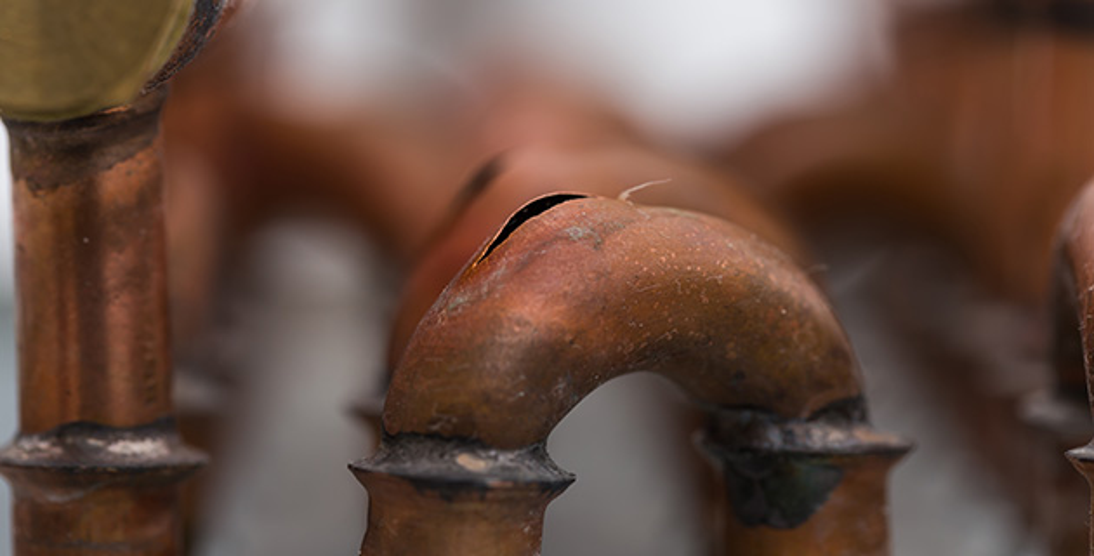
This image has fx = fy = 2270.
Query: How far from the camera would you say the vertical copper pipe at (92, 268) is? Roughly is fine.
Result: 6 inches
